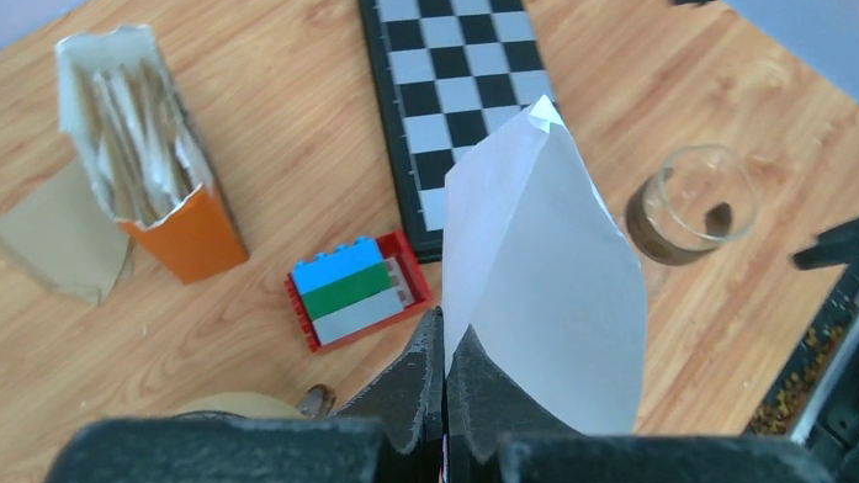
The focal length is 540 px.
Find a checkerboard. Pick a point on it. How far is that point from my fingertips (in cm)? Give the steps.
Where the fingertips would meet: at (445, 320), depth ~ 14.9 cm
Checkerboard: at (450, 36), depth ~ 50.0 cm
Ahead = object depth - fingertip depth = 50.0 - 14.9 = 35.1 cm
Right of the fingertips ~ 0.1 cm
Down from the fingertips ~ -22.6 cm
Straight-line distance = sqrt(ahead**2 + right**2 + down**2) = sqrt(35.1**2 + 0.1**2 + (-22.6)**2) = 41.7 cm
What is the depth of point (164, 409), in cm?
39.5
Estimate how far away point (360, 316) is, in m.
0.389
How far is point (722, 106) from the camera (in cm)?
56.4
